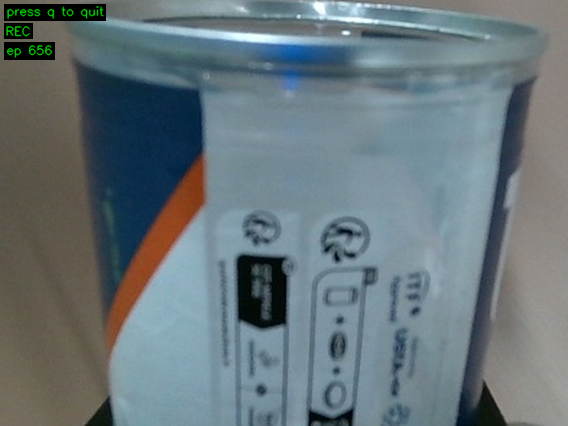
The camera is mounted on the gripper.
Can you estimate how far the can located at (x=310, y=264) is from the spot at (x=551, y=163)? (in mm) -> ~145 mm
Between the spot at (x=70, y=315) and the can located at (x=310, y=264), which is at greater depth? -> the spot at (x=70, y=315)
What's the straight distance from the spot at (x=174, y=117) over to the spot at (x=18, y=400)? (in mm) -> ~230 mm
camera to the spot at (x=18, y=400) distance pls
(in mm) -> ~263 mm
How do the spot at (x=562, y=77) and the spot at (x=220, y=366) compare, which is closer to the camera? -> the spot at (x=220, y=366)
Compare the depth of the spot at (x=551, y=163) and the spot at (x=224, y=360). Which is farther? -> the spot at (x=551, y=163)
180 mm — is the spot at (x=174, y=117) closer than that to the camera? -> yes
